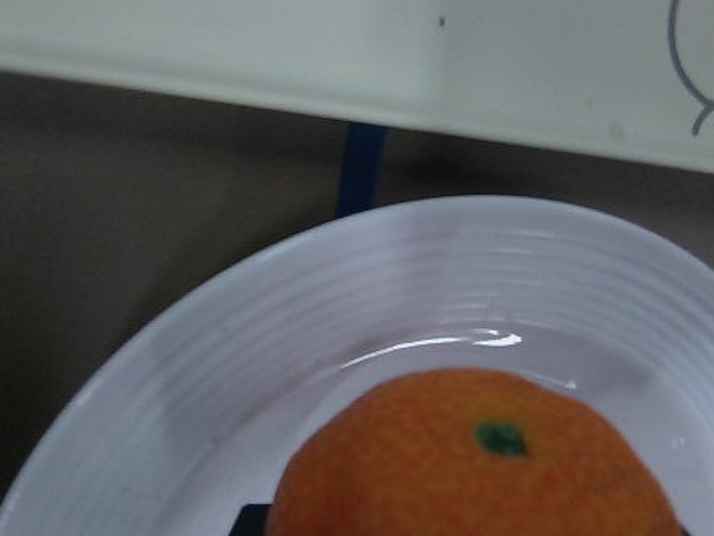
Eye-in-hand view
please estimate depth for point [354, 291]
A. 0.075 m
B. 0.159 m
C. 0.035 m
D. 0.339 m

B

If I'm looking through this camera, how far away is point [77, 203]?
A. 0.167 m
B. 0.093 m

A

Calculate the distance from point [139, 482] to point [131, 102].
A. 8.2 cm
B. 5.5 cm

A

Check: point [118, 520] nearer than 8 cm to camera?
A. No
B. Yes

A

